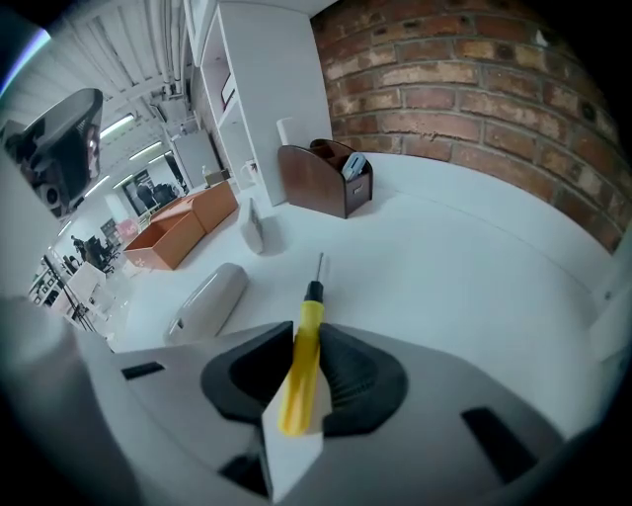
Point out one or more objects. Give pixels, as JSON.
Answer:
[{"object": "white desk", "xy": [464, 248]}, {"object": "yellow screwdriver", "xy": [301, 377]}]

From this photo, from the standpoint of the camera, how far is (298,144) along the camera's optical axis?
25.5 cm

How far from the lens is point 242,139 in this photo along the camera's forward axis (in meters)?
0.424

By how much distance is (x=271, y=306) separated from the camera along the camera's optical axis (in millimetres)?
145

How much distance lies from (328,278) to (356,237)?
80 mm

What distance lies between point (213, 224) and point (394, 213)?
379 millimetres

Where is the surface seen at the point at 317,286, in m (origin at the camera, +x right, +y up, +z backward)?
(0.010, -0.031, -0.137)

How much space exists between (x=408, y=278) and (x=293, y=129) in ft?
1.015

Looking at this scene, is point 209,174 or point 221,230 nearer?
point 221,230

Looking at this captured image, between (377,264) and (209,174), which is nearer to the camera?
(377,264)

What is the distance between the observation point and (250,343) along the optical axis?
0.225 ft

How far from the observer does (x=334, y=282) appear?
0.508 ft

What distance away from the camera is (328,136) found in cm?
33.8

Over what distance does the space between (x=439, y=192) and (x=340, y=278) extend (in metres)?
0.277

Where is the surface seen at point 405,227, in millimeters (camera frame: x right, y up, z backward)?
(148, 37, -198)

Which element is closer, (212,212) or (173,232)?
(173,232)

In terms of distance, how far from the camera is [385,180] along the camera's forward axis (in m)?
0.307

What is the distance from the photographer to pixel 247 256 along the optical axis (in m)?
0.214
